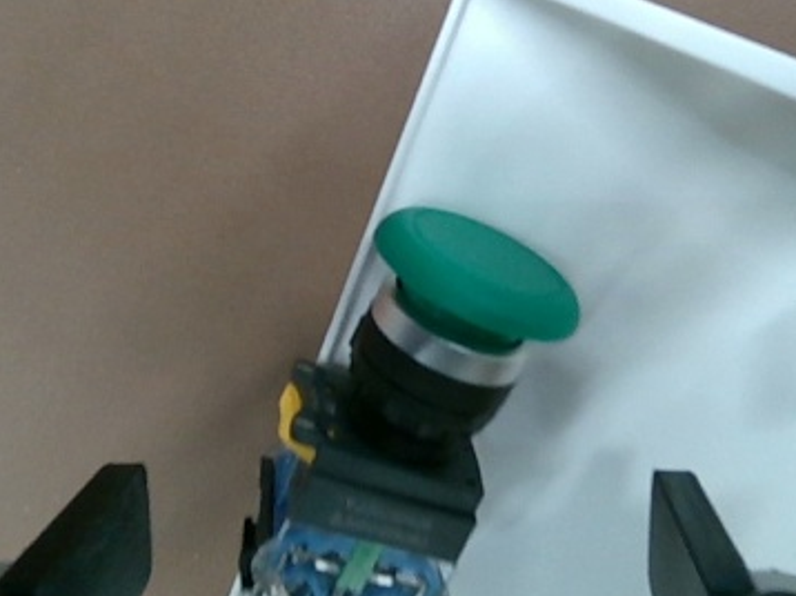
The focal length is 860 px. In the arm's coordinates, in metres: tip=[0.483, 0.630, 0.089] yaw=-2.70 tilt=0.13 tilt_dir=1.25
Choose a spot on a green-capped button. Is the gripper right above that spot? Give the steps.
Green-capped button: at (474, 285)
Where the gripper would land: (408, 488)
Offset right in the picture ≈ 0.013 m
Offset up in the picture ≈ 0.038 m
Picture right, in the arm's axes = (cos(yaw), sin(yaw)) = (cos(-2.70), sin(-2.70)) = (-0.904, -0.427)
Picture up, in the arm's axes = (-sin(yaw), cos(yaw)) = (0.427, -0.904)
Move = offset right · picture right + offset up · picture up = 0.013 · (-0.904, -0.427) + 0.038 · (0.427, -0.904) = (0.004, -0.040) m
New position = tip + move = (0.483, 0.630) + (0.004, -0.040) = (0.487, 0.590) m
Length of the move = √(0.004² + (-0.040)²) = 0.040 m
Lined up (within 0.02 m)? 0.040 ≥ 0.02, so no
